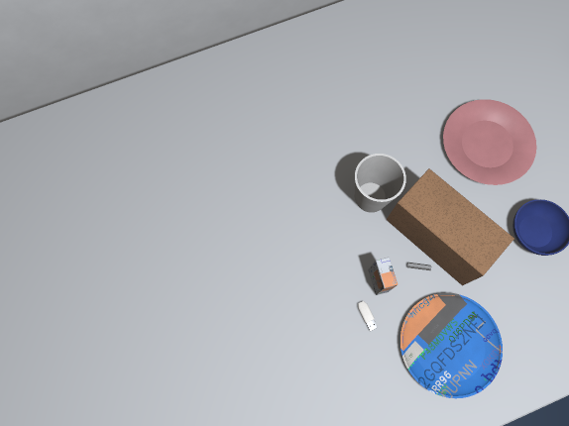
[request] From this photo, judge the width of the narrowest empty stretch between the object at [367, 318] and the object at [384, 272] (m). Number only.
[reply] 0.018
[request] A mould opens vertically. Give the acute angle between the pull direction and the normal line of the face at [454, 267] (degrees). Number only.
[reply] 90
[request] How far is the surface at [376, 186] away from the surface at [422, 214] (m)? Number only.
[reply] 0.118
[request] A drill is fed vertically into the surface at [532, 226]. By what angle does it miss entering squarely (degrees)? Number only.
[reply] 0
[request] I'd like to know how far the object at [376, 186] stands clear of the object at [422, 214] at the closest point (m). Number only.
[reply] 0.005
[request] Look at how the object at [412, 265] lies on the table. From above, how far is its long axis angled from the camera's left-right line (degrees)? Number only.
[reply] 8
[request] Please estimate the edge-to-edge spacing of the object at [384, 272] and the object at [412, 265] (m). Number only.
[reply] 0.036
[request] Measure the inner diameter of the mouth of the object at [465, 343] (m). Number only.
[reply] 0.132
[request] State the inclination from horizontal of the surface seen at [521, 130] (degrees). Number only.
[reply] 15
